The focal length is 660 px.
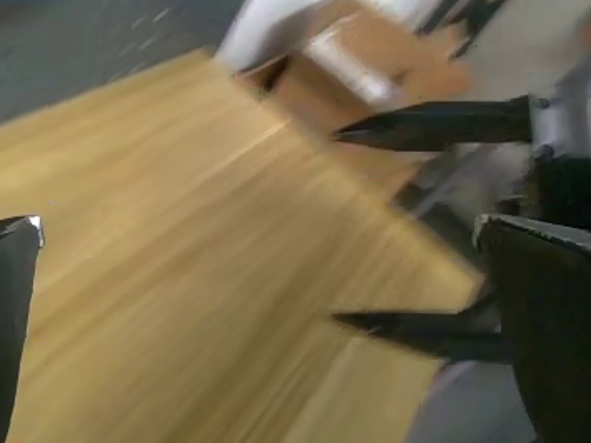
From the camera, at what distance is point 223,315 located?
35.4 cm

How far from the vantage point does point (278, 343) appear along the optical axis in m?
0.36

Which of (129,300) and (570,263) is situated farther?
(129,300)

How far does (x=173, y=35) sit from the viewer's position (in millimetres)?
462

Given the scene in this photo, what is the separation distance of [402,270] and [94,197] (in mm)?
223

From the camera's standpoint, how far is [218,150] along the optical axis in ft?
1.45

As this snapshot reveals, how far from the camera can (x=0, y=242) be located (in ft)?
0.28

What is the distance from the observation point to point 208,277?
1.200 ft

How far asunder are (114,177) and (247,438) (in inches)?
6.31

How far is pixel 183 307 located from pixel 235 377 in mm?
44

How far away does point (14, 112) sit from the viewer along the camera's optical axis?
0.35m

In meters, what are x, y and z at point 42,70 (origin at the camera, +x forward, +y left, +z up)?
(0.348, 0.140, 0.084)

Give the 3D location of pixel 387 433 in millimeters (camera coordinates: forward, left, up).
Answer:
(366, -48, -113)

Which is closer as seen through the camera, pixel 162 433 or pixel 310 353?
pixel 162 433

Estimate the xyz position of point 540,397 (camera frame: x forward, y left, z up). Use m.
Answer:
(0.095, -0.033, -0.024)

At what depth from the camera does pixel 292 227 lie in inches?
17.15

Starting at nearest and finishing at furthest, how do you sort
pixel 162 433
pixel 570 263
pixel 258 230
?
1. pixel 570 263
2. pixel 162 433
3. pixel 258 230

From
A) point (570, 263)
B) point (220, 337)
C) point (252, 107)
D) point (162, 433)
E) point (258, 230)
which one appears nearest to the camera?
point (570, 263)

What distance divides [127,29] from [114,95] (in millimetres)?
45

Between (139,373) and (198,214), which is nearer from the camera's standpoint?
(139,373)

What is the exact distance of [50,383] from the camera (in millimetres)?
274

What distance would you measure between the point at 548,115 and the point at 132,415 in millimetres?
206

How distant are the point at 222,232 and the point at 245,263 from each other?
2.4 centimetres
